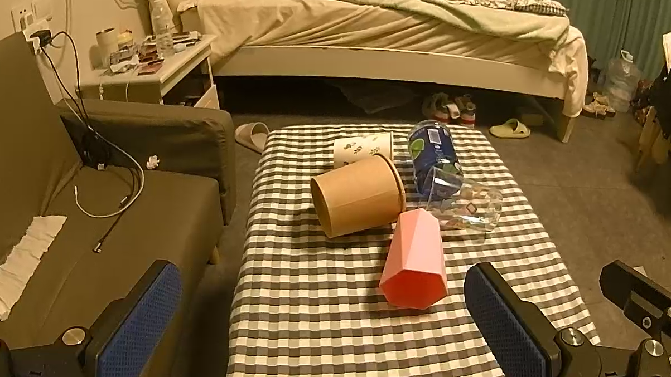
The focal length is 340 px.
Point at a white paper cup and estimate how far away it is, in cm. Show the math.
Position in the image: (348, 150)
Opposite edges: (333, 153), (392, 145)
Size in the image = √((392 − 333)² + (153 − 145)²) = 60 px
Actual size ≈ 8.0 cm
Depth = focal length × actual size / size in the image = 340 × 8.0 / 60 = 45.3 cm
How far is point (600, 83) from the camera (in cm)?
230.8
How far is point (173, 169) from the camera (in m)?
0.851
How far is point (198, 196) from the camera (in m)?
0.777
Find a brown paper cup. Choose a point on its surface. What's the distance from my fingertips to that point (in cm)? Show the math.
Where the fingertips would meet: at (321, 255), depth ≈ 13.1 cm
Brown paper cup: at (361, 196), depth ≈ 36.7 cm
Forward = object depth − fingertip depth = 36.7 − 13.1 = 23.6 cm
Right of the fingertips ≈ 4.3 cm
Down from the fingertips ≈ -0.3 cm
Distance = √(forward² + right² + down²) = √(23.6² + 4.3² + (-0.3)²) = 24.0 cm
